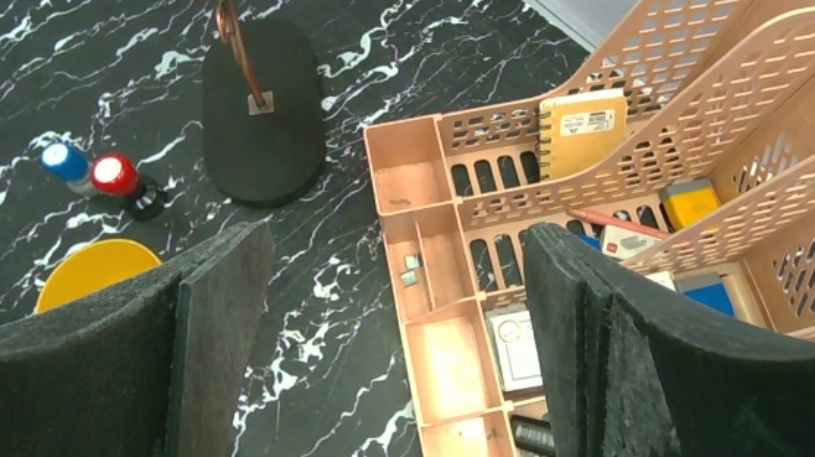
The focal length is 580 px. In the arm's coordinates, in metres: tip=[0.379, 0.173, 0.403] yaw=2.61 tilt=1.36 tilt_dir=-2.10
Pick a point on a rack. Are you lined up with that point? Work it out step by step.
Rack: at (749, 63)
Where the gripper would land, going straight down: (413, 390)
Gap right in the picture ≈ 0.217 m
Gap up in the picture ≈ 0.168 m
Picture right, in the arm's axes = (cos(yaw), sin(yaw)) = (cos(2.61), sin(2.61)) = (-0.862, 0.507)
Picture up, in the arm's axes = (-sin(yaw), cos(yaw)) = (-0.507, -0.862)
Move = gap right × picture right + gap up × picture up = 0.217 × (-0.862, 0.507) + 0.168 × (-0.507, -0.862) = (-0.272, -0.035) m
Goal = tip + move = (0.379, 0.173) + (-0.272, -0.035) = (0.107, 0.138) m
Length of the move = √((-0.272)² + (-0.035)²) = 0.274 m
Lined up (within 0.02 m)? 0.274 ≥ 0.02, so no
